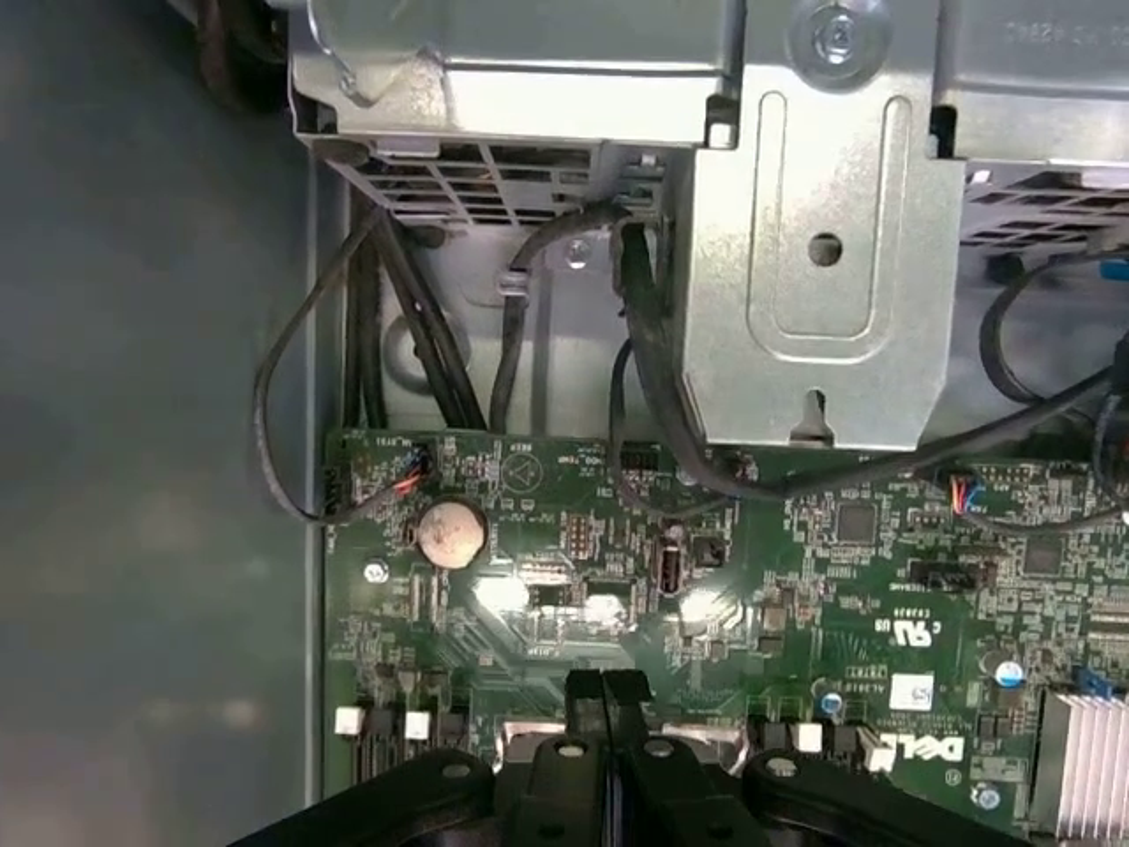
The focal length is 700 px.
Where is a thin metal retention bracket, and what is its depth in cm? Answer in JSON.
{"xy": [817, 233], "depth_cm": 12.5}
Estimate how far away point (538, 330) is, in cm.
22.5
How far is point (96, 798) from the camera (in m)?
0.12
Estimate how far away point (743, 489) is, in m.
0.17
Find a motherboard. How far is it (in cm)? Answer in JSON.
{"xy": [789, 622], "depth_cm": 21.9}
